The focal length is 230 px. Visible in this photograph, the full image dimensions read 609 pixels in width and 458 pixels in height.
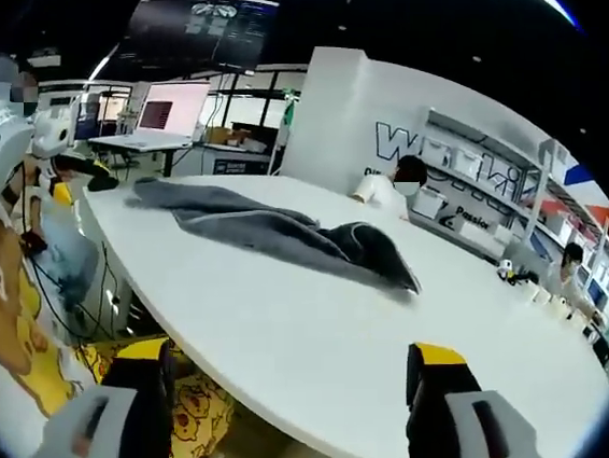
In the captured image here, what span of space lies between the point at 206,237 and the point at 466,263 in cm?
95.2

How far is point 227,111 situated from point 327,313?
5054 mm

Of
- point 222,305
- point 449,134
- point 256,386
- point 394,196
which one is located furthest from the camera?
point 449,134

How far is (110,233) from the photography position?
288 mm

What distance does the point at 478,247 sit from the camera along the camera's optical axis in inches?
82.64

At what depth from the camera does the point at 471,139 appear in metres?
2.412

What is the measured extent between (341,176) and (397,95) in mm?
1603

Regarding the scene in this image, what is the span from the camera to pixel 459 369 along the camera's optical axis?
0.065 metres

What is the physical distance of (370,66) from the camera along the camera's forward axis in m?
2.811

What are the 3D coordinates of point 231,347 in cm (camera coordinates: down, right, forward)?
(11.8, -7.1, 19.5)

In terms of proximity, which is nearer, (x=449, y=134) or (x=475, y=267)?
(x=475, y=267)

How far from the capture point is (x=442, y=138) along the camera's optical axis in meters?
2.610

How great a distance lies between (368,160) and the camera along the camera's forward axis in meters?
3.239

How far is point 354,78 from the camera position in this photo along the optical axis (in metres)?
2.787

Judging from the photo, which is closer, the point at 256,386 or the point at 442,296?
the point at 256,386

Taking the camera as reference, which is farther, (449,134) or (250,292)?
(449,134)

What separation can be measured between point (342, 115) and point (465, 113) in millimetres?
1977

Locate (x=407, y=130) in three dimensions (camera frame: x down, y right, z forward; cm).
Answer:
(-147.0, 155.4, 292.5)

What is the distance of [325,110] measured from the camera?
307.3cm

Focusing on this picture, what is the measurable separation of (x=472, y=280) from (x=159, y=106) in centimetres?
132.5

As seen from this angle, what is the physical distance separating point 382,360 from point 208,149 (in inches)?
101.97

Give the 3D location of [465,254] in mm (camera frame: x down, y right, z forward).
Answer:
(121, 804, 917)

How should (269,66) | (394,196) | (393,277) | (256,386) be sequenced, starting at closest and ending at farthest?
(256,386) < (393,277) < (394,196) < (269,66)
